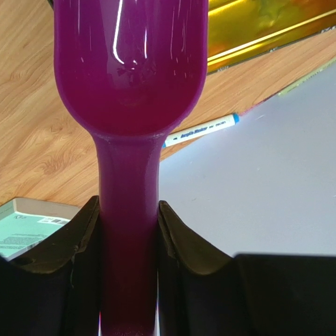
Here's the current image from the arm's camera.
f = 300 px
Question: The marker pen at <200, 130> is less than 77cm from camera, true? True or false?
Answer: true

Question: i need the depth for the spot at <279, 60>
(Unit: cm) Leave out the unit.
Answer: 30.3

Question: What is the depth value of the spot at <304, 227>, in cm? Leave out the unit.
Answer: 35.9

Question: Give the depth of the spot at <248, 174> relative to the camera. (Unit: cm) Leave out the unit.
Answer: 39.9

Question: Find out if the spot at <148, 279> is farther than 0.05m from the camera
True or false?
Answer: true

